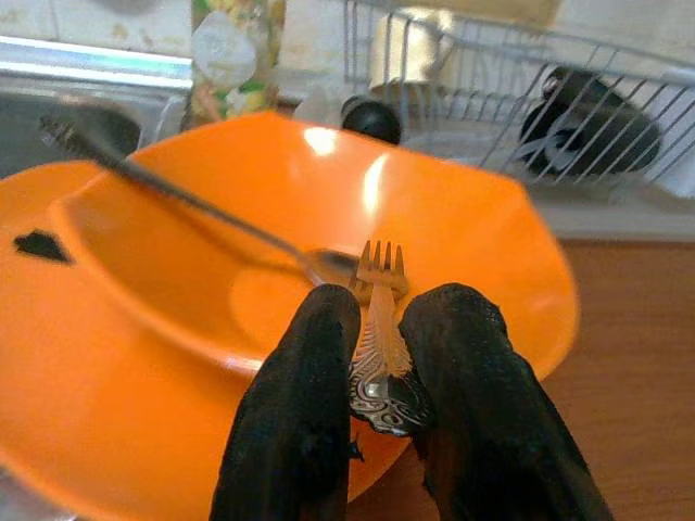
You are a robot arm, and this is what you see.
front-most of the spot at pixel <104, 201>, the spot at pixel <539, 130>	spot at pixel <104, 201>
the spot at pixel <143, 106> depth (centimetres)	42.2
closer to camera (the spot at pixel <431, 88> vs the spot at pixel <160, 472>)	spot at pixel <160, 472>
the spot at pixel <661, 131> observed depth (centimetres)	37.9
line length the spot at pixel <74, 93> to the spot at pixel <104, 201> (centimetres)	33.6
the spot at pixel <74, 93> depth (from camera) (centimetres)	42.1
